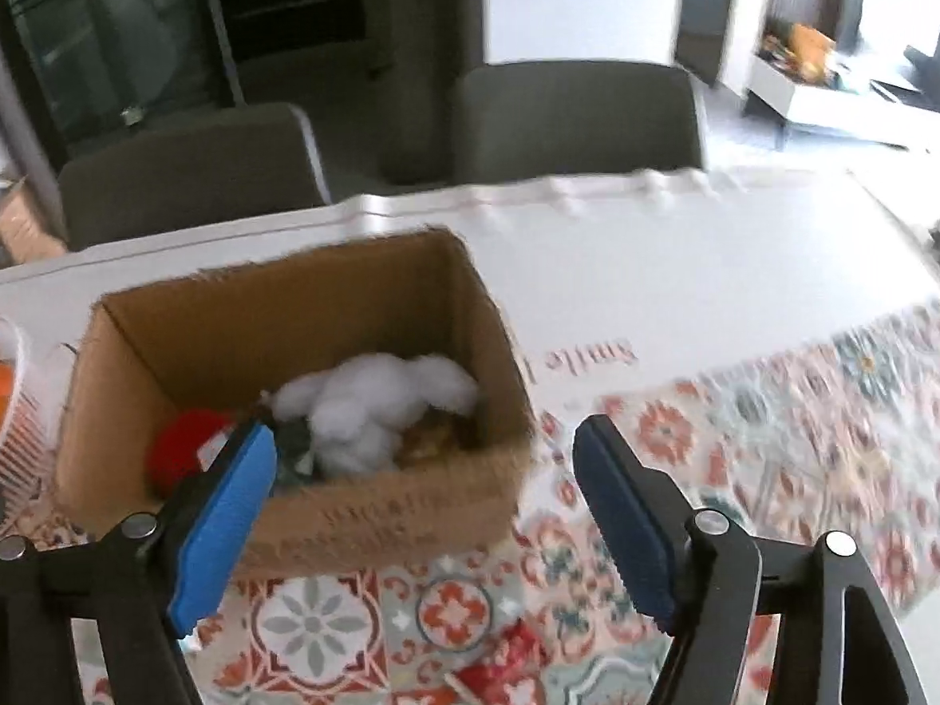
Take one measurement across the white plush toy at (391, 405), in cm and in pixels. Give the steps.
Actual size ≈ 9.9 cm
Opposite edges: (310, 435), (471, 377)
Size in pixels = √((471 - 310)² + (435 - 377)²) = 171 px
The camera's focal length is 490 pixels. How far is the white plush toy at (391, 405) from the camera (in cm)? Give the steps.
Distance from the camera = focal length × actual size / size in pixels = 490 × 9.9 / 171 = 28.4 cm
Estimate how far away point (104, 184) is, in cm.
52.3
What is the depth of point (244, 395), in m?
0.352
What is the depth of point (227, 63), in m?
1.248
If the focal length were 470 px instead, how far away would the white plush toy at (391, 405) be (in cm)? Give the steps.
Distance from the camera = focal length × actual size / size in pixels = 470 × 9.9 / 171 = 27.2 cm
